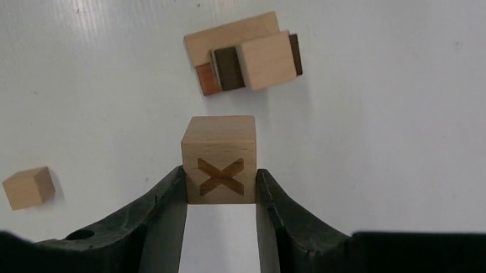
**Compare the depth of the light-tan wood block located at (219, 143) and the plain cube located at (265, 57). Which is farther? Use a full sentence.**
In this photo, of the light-tan wood block located at (219, 143) and the plain cube located at (265, 57), the more distant one is the plain cube.

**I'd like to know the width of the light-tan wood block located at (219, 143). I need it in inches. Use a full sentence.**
The light-tan wood block located at (219, 143) is roughly 1.2 in across.

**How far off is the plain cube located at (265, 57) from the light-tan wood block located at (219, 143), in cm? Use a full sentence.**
A string stretched from the light-tan wood block located at (219, 143) to the plain cube located at (265, 57) would measure 9.3 cm.

